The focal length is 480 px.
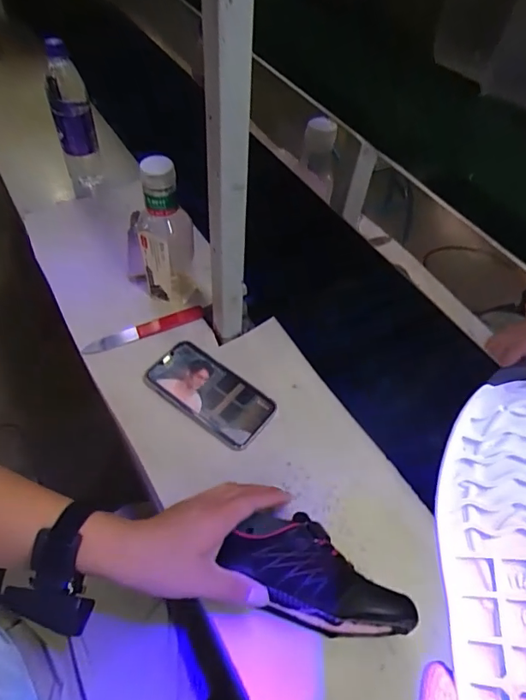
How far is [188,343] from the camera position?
25.39 inches

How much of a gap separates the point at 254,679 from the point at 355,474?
0.228 metres

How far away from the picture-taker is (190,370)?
0.616 meters

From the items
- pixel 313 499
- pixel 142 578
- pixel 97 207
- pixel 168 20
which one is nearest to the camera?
pixel 142 578

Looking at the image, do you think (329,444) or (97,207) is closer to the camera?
(329,444)

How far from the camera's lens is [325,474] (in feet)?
1.827

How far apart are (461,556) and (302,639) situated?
274 millimetres

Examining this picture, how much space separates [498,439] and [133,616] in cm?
50.2

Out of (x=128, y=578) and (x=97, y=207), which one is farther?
(x=97, y=207)

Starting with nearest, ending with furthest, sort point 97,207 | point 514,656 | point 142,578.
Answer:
point 514,656 < point 142,578 < point 97,207

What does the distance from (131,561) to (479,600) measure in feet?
0.923

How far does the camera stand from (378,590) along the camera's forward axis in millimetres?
425

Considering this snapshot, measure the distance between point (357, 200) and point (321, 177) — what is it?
9.6 cm

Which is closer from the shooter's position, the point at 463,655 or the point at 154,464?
the point at 463,655

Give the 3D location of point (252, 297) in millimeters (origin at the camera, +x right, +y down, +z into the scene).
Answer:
(-18, -88, 806)

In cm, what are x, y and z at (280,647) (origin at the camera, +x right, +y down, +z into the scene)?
(1.6, 27.9, 45.0)

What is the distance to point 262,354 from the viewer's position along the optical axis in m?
0.651

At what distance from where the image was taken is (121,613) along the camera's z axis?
56.9cm

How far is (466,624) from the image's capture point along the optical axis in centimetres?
23.0

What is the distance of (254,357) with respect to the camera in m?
0.647

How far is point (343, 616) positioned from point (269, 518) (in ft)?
0.379

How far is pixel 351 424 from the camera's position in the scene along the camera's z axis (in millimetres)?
599

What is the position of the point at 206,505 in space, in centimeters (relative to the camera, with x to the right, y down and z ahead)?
(-5.3, 14.5, 44.9)
